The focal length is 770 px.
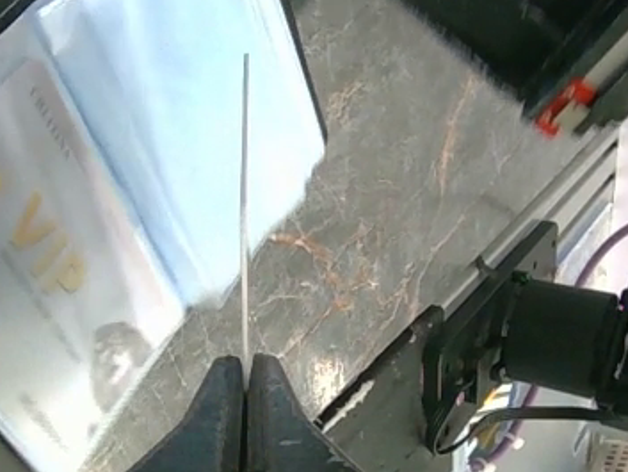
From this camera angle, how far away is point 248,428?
0.105 metres

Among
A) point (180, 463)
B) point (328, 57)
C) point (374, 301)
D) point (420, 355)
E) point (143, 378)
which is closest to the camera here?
point (180, 463)

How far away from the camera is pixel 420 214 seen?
0.367 meters

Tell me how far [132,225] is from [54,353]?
0.123 feet

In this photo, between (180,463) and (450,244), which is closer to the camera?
(180,463)

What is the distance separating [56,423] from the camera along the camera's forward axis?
0.182 metres

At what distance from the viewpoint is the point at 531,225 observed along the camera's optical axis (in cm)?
52.4

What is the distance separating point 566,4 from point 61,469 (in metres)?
0.194

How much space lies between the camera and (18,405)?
0.567ft

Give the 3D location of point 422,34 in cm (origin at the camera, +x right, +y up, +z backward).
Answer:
(4.6, 8.6, -33.9)

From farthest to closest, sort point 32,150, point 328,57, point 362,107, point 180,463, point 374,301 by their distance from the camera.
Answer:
point 374,301 → point 362,107 → point 328,57 → point 32,150 → point 180,463

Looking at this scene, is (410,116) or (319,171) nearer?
(319,171)

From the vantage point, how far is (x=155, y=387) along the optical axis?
0.222m

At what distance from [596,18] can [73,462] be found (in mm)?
186

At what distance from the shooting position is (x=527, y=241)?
51.3cm

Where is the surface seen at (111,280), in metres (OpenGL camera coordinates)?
(-0.051, -0.011, -0.190)

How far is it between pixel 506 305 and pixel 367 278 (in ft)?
0.492

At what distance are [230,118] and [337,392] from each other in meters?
0.147

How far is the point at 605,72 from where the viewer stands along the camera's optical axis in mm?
225

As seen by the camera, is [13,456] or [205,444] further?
[13,456]

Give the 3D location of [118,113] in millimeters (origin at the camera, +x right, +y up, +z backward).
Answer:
(-47, 29, -184)

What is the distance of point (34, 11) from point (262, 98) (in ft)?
0.267

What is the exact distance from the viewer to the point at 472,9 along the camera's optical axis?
0.246 meters
